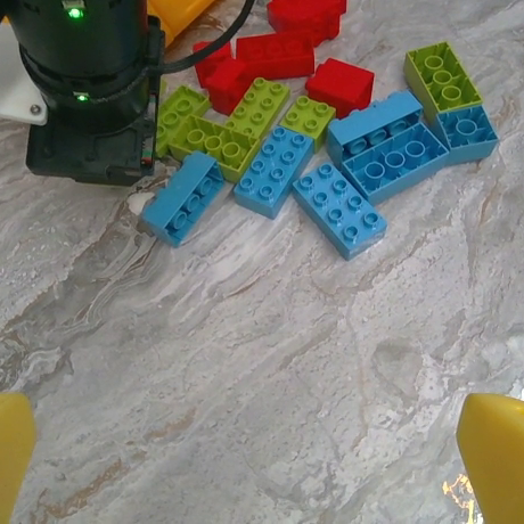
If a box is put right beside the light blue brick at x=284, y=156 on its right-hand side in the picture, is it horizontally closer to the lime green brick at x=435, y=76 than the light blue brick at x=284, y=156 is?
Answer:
Yes
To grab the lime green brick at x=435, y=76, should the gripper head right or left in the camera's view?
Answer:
Right
